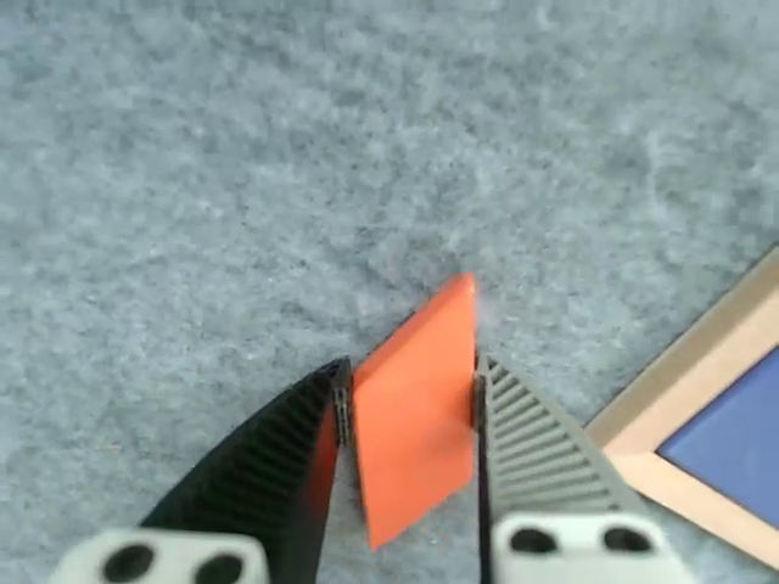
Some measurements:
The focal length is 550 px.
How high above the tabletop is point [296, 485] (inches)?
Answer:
1.2 inches
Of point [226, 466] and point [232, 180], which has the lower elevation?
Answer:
point [232, 180]
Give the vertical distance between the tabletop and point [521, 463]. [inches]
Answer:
1.2 inches
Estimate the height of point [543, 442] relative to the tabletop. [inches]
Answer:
1.0 inches
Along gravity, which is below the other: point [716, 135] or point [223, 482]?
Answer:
point [716, 135]
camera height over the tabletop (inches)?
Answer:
3.9 inches
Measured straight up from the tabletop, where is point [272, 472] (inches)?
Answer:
1.1 inches
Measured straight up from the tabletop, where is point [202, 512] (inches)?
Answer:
1.5 inches
